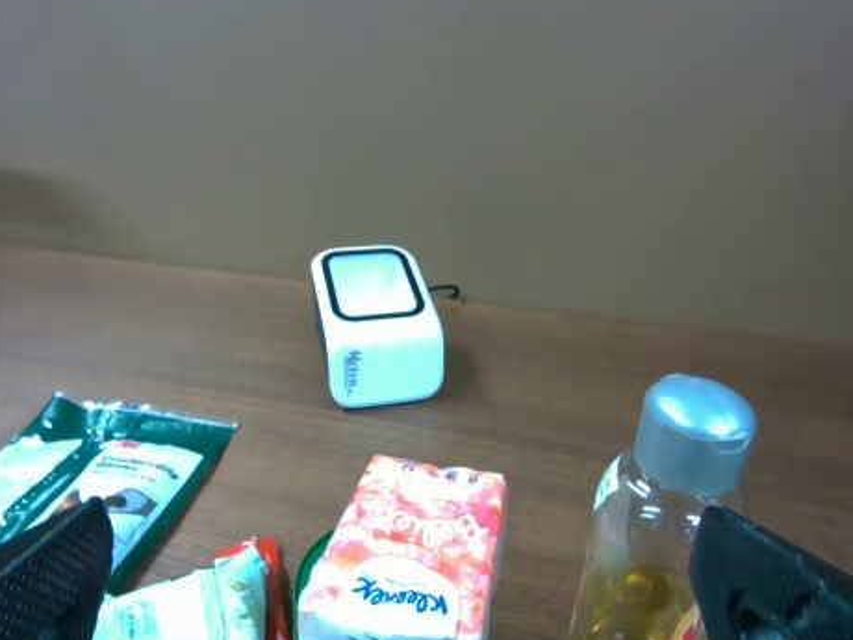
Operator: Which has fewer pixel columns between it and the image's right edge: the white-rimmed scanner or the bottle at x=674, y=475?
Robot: The bottle.
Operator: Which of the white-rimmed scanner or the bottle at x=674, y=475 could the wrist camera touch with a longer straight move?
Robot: The white-rimmed scanner.
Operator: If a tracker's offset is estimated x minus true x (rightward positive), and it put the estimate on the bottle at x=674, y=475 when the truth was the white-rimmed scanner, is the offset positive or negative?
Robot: Positive.
